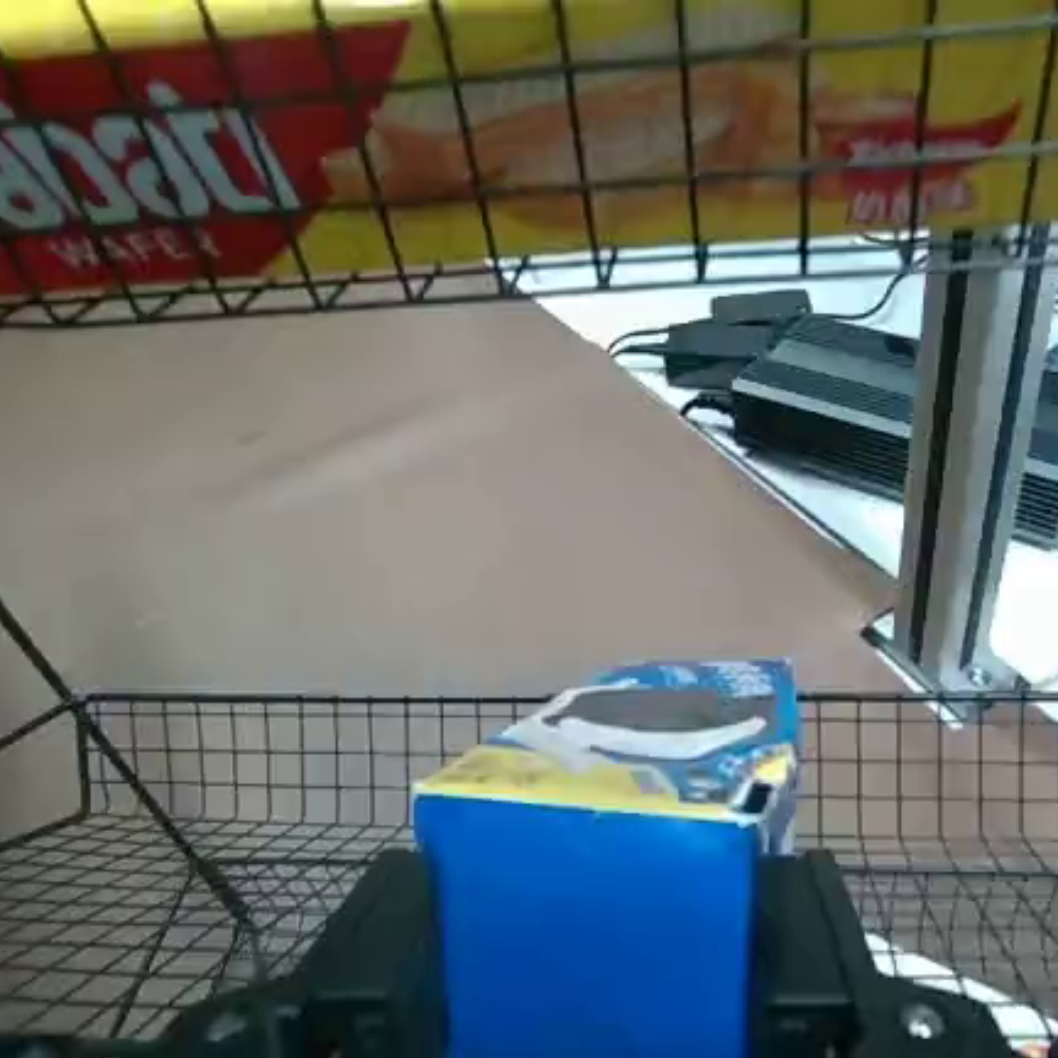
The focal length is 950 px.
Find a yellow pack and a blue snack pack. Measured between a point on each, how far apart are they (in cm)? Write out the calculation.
Yellow pack: pixel (74, 145), depth ≈ 11.5 cm
Blue snack pack: pixel (591, 843), depth ≈ 12.2 cm
Gap across the image ≈ 10.7 cm
Depth gap = 12.2 - 11.5 = 0.7 cm
Total distance = √(gap across the image² + depth gap²) = √(10.7² + 0.7²) = 10.7 cm
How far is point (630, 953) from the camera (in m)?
0.12
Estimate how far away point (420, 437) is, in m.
0.77
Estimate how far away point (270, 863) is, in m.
0.46
